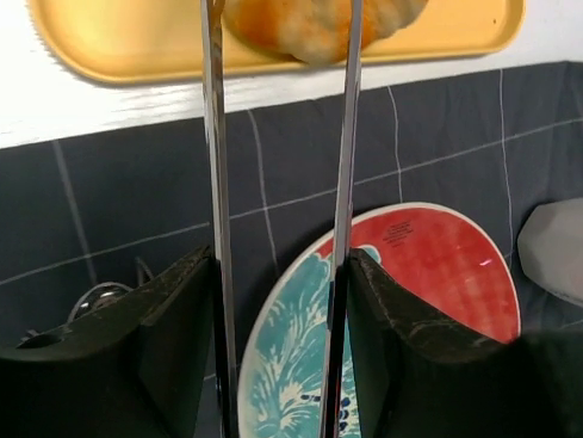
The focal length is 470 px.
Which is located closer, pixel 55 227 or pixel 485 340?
pixel 485 340

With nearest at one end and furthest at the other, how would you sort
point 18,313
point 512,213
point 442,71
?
1. point 18,313
2. point 442,71
3. point 512,213

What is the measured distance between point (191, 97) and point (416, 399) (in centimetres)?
21.6

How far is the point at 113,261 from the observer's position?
0.241m

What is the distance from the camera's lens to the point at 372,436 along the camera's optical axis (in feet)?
0.323

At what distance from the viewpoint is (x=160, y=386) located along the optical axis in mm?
93

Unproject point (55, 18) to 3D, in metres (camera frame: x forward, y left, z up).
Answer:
(0.211, 0.108, 0.092)

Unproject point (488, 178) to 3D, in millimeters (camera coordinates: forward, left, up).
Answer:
(341, -145, 30)

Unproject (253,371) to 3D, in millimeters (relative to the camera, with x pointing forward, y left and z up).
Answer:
(260, 21, -84)

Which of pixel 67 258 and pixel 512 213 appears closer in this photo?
pixel 67 258

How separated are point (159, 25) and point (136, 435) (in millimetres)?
206

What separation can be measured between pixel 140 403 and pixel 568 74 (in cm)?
39.5

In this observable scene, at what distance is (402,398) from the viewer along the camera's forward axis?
7.1cm

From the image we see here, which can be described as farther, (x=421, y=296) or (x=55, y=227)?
(x=421, y=296)

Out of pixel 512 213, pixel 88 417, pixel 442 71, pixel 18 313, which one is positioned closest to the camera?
pixel 88 417

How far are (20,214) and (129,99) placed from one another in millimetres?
75

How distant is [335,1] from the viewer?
214 millimetres

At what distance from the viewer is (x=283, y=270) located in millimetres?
282

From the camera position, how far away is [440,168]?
32.1 centimetres

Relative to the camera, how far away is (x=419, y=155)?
31.2cm

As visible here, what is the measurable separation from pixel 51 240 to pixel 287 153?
0.431ft

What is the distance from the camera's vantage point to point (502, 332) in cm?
34.4

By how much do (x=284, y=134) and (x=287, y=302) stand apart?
0.095 meters
